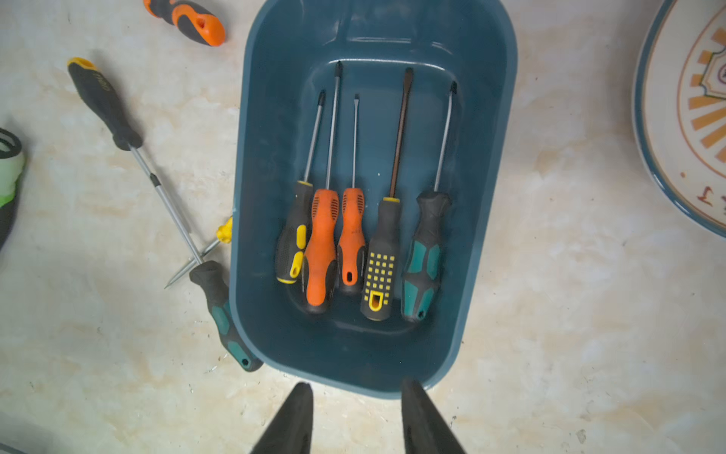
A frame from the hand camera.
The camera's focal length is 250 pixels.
> If the orange-and-black-handled screwdriver at (200, 25) tows the teal-and-black screwdriver at (422, 278) behind it, which way is the pair heading in the image, right or left?
Left.
> Assuming the lens faces north, is the teal-and-black screwdriver at (422, 278) west or east of the orange-and-black-handled screwdriver at (200, 25)?
East.
